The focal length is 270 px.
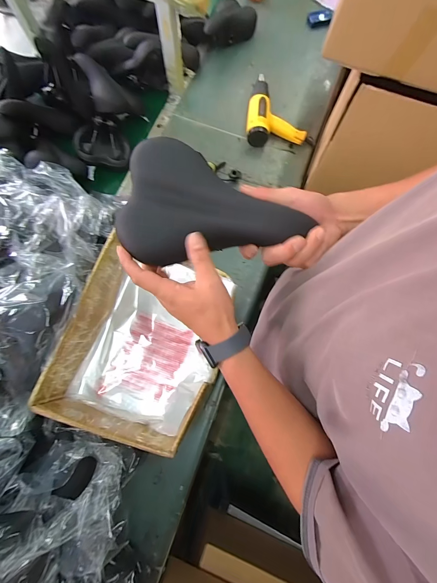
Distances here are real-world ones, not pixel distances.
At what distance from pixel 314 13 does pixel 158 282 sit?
4.385 feet

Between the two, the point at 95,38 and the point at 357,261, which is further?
the point at 95,38

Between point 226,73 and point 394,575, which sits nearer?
point 394,575

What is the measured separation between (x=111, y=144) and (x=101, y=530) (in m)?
0.99

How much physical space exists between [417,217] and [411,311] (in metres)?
0.09

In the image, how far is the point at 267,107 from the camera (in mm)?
878

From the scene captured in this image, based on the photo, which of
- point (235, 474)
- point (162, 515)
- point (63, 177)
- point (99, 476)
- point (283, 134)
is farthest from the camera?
point (235, 474)

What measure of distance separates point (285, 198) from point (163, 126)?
772mm

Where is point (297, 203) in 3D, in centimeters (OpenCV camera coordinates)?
(10.3, -11.4, 35.5)

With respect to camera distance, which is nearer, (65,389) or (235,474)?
(65,389)

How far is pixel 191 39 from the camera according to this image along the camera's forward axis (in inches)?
37.79

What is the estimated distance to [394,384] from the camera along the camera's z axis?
0.18m

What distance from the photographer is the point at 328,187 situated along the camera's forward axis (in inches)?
29.21

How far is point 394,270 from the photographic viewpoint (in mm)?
229

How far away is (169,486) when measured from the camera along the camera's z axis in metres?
0.66

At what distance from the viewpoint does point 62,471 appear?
49.7cm

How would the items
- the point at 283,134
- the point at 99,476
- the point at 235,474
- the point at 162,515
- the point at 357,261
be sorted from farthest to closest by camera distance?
the point at 235,474, the point at 283,134, the point at 162,515, the point at 99,476, the point at 357,261

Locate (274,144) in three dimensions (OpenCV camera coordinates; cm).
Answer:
(18.8, -49.0, 91.1)

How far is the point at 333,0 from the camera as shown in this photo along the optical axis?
107.0 centimetres

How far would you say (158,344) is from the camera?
69.7cm

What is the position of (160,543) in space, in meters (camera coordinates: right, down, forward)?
(-0.133, 0.582, 0.629)

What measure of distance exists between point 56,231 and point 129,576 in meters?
0.73

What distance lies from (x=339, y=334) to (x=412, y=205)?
137 mm
